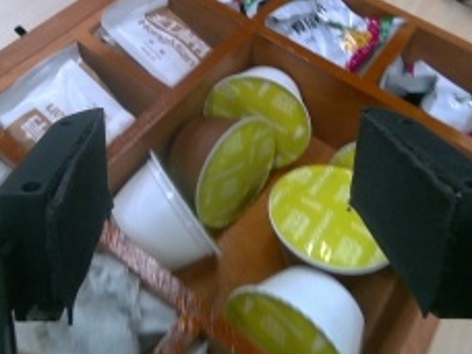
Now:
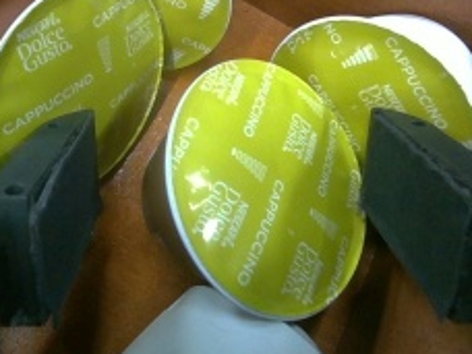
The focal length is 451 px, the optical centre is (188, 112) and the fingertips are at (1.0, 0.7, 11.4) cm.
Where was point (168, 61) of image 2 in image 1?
[274, 161]
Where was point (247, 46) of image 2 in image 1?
[314, 160]
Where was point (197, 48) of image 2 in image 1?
[289, 156]
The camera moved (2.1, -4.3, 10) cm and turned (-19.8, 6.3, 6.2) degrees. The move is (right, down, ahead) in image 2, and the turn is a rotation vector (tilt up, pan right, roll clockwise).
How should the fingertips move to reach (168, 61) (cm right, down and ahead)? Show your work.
Same point in image 1: (274, 161)
Lens distortion: small
With the camera's turn undone = (274, 161) rotated by (19.8, -6.3, -6.2) degrees = (221, -4)
Parallax in y = -4 - 61 = -65 px
Pixels from centre = -4 - 112 = -116 px
Depth = (focal length * move down - pixels from centre * move ahead) / parallax = (451 * (-4.3) - (-116) * 10) / (-65) = (-1939.3 - (-1160)) / (-65) = -779.3 / (-65) = 12.0 cm
Right of the camera = (x - centre x) * depth / focal length = (168 - 188) * 12.0 / 451 = -0.5 cm
Down from the camera = (y - centre y) * depth / focal length = (61 - 112) * 12.0 / 451 = -1.4 cm
From the fingertips = (right, down, depth) - fingertips = (-0.5, -1.4, 12.0) - (1.0, 0.7, 11.4) = (-1.5, -2.1, 0.6) cm
Is that point where the fingertips would close? no
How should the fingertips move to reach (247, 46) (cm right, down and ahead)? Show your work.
Same point in image 1: (314, 160)
Lens distortion: small
With the camera's turn undone = (314, 160) rotated by (19.8, -6.3, -6.2) degrees = (260, -9)
Parallax in y = -9 - 46 = -55 px
Pixels from centre = -9 - 112 = -121 px
Depth = (focal length * move down - pixels from centre * move ahead) / parallax = (451 * (-4.3) - (-121) * 10) / (-55) = (-1939.3 - (-1210)) / (-55) = -729.3 / (-55) = 13.3 cm
Right of the camera = (x - centre x) * depth / focal length = (247 - 188) * 13.3 / 451 = 1.7 cm
Down from the camera = (y - centre y) * depth / focal length = (46 - 112) * 13.3 / 451 = -1.9 cm
From the fingertips = (right, down, depth) - fingertips = (1.7, -1.9, 13.3) - (1.0, 0.7, 11.4) = (0.7, -2.6, 1.9) cm
Is that point where the fingertips would close? no
